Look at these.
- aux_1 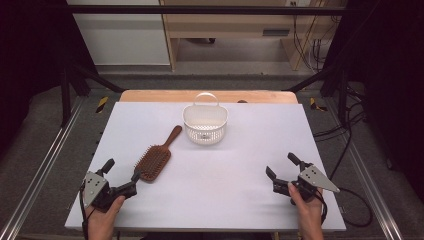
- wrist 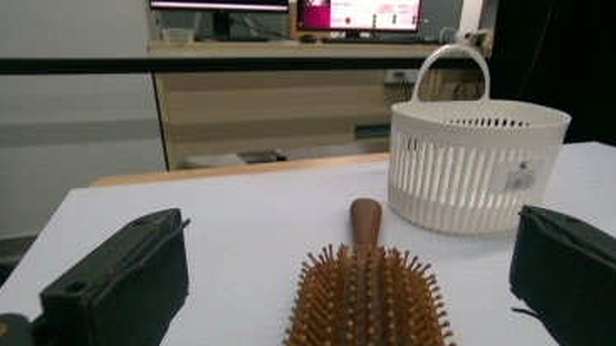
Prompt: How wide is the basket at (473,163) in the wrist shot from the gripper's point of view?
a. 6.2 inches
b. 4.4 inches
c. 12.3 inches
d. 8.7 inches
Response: a

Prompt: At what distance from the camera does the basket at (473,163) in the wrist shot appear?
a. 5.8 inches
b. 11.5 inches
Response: b

